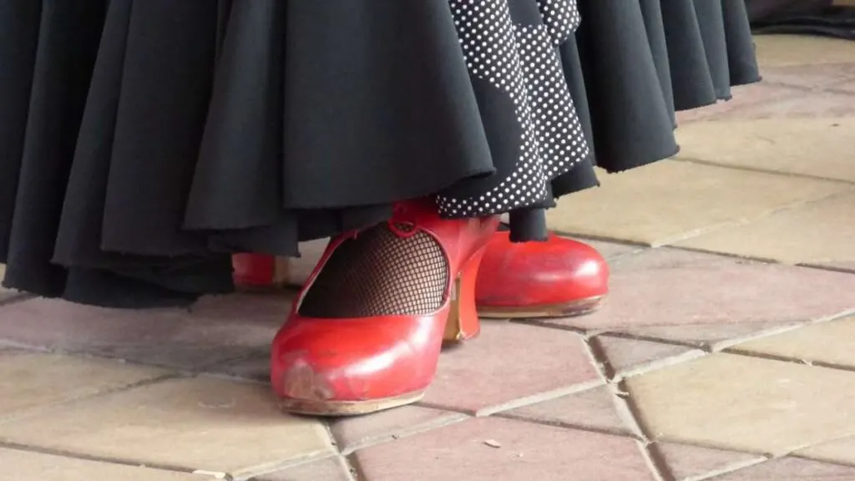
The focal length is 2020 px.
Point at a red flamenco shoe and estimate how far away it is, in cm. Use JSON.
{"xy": [392, 335], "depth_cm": 110.0}
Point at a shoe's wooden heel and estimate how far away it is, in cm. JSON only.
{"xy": [463, 305], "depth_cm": 118.5}
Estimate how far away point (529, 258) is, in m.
1.258
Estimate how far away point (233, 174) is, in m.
1.047
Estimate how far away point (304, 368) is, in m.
1.074
